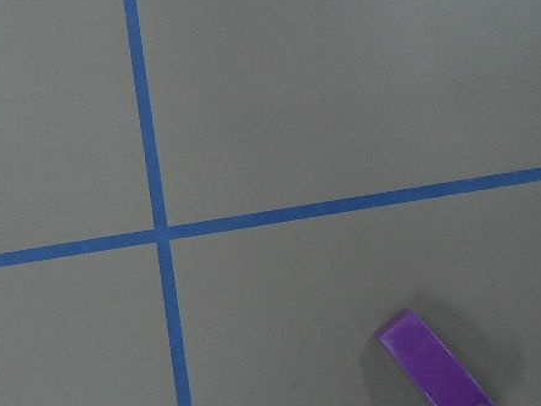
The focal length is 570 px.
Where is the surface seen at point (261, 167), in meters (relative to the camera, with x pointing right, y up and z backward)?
(-0.007, 0.027, -0.427)

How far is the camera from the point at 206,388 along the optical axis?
1.346ft

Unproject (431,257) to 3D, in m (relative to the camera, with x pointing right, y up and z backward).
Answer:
(0.118, -0.040, -0.425)

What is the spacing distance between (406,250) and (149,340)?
19.9 centimetres

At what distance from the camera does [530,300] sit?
0.425 metres

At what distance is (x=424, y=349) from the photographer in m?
0.390

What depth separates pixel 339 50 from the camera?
1.437ft

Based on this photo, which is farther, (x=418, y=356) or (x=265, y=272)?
(x=265, y=272)

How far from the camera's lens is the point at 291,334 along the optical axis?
416mm

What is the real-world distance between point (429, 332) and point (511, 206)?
11.6 cm

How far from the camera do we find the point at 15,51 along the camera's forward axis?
42.9cm

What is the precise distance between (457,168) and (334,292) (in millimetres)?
130

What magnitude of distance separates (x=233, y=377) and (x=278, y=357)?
0.035 meters

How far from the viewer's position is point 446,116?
43.6 cm

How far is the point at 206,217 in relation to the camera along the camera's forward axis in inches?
16.60

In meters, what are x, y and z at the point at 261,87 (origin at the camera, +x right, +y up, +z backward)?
(-0.007, 0.089, -0.433)

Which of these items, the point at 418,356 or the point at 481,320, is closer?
the point at 418,356

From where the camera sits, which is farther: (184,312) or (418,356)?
(184,312)

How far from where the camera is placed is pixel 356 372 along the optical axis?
415 millimetres

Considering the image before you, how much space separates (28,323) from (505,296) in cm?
34.7

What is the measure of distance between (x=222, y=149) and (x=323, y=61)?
0.104 m
